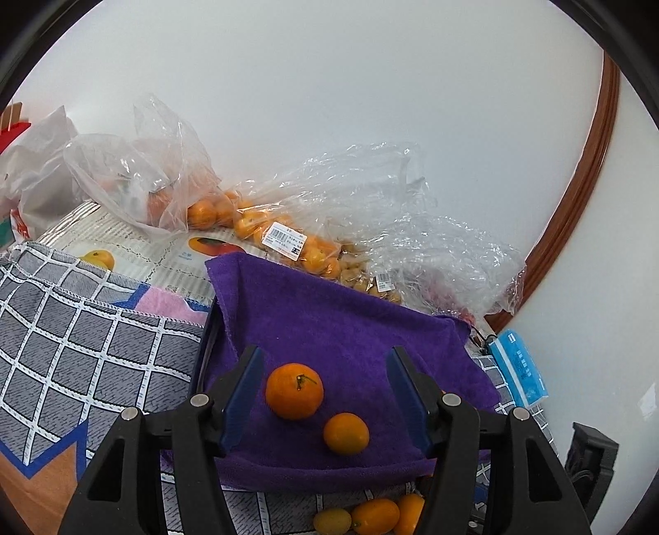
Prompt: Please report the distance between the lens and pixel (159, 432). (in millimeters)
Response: 58 mm

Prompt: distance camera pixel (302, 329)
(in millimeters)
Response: 258 mm

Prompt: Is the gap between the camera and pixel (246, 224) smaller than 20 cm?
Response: No

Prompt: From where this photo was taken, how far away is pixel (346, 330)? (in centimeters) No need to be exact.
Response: 29 cm

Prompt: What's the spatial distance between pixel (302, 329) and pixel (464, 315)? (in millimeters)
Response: 350 mm

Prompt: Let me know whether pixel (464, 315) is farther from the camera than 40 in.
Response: No

